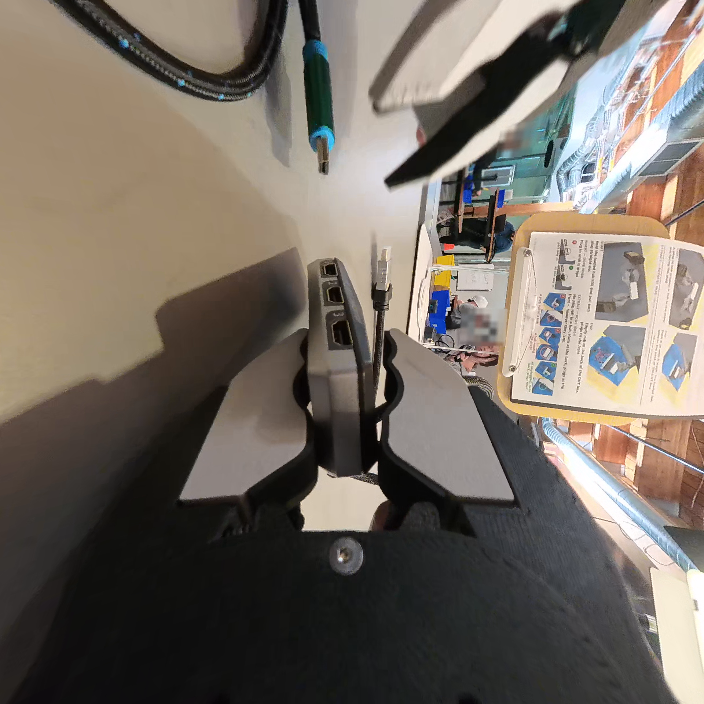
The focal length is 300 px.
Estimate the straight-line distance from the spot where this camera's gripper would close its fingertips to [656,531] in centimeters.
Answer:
389.2

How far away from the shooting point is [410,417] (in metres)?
0.082

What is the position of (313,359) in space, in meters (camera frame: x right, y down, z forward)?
(-0.011, 0.002, 0.081)

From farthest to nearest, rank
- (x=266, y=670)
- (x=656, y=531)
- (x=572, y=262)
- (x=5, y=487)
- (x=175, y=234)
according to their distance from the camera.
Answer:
(x=656, y=531)
(x=572, y=262)
(x=175, y=234)
(x=5, y=487)
(x=266, y=670)

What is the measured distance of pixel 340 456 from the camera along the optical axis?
85mm

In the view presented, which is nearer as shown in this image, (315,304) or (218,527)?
(218,527)

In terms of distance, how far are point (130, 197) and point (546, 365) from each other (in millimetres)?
566

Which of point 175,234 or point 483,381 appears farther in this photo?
point 483,381

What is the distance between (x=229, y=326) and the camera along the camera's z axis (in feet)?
0.371

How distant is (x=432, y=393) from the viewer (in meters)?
0.090

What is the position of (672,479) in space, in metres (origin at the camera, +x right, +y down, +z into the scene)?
(3.673, 1.464, 3.383)

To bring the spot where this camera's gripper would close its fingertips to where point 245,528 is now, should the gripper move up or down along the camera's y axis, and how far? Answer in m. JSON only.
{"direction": "down", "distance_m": 0.048}

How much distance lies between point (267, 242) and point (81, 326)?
7.7cm

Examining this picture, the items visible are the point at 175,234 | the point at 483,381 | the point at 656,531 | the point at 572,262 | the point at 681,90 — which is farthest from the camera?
the point at 681,90

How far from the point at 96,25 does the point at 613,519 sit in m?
4.882

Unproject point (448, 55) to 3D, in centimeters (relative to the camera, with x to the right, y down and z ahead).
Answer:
(2.9, -9.0, 9.0)

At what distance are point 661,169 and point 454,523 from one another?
206.26 inches

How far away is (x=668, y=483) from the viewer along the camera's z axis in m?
3.406

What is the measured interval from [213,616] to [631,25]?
244 mm

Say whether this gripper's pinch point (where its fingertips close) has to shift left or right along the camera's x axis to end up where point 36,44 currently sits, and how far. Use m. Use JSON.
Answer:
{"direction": "left", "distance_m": 0.061}

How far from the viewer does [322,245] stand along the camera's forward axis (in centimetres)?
17.4

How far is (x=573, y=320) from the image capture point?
1.585ft

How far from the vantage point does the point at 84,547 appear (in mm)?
75

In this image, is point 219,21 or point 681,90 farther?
point 681,90

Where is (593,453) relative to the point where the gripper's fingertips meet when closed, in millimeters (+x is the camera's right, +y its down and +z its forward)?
(3909, 1646, 4644)

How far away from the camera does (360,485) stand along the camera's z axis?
0.305 metres

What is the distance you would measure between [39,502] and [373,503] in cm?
34.9
